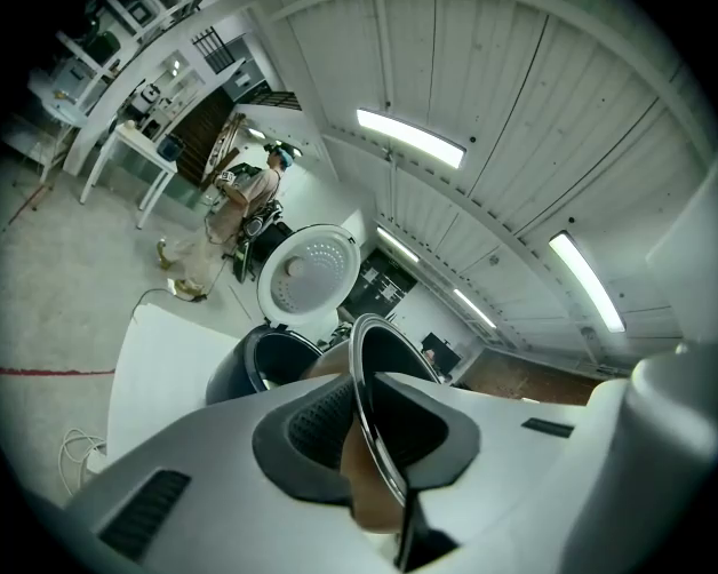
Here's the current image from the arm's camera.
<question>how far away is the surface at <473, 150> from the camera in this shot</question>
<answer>123.9 cm</answer>
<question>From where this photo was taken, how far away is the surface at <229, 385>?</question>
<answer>20.6 cm</answer>
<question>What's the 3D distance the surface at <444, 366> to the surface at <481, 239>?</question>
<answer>385.1 cm</answer>
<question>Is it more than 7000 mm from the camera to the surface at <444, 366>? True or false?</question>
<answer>false</answer>
